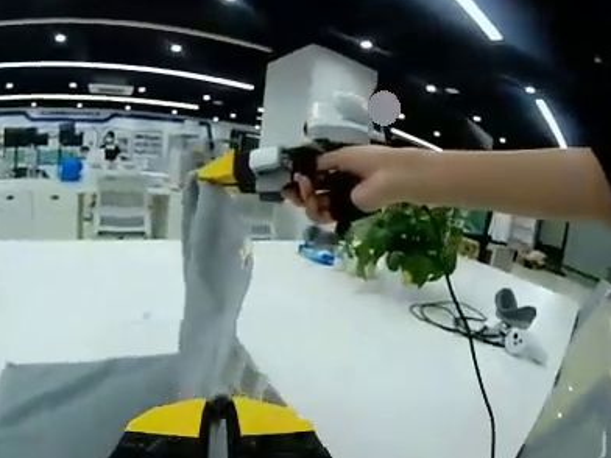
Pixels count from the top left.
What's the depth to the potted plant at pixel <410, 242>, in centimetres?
91.2 centimetres
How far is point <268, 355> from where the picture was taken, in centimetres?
52.9 centimetres
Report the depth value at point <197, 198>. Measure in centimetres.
33.5 centimetres
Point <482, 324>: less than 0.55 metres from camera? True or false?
False
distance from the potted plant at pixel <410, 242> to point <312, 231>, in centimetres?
44.8 centimetres
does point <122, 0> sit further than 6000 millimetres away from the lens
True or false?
False
